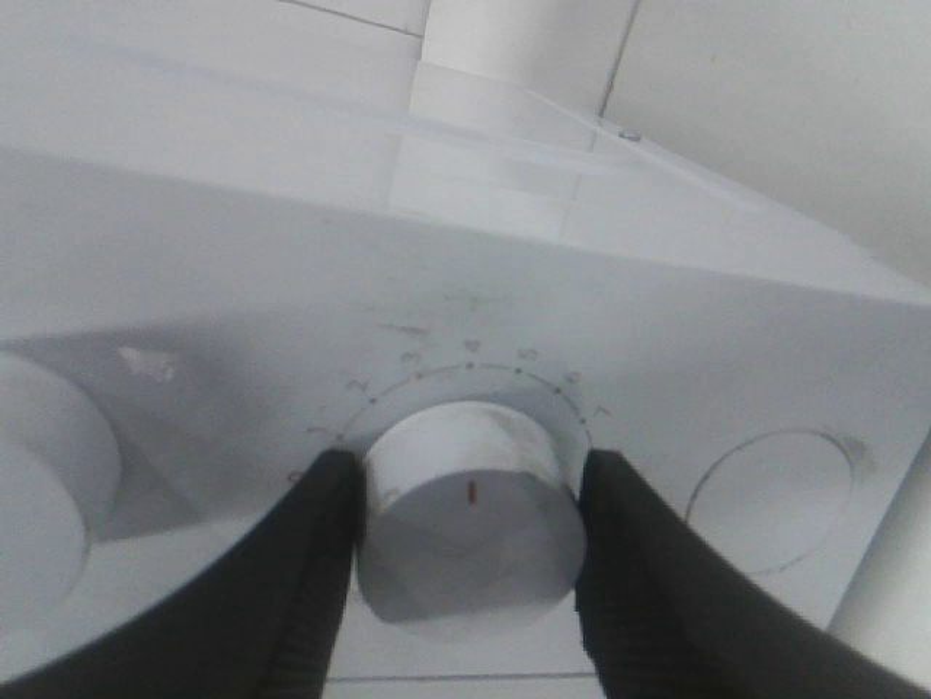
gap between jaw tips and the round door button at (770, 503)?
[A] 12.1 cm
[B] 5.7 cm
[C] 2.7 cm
[B] 5.7 cm
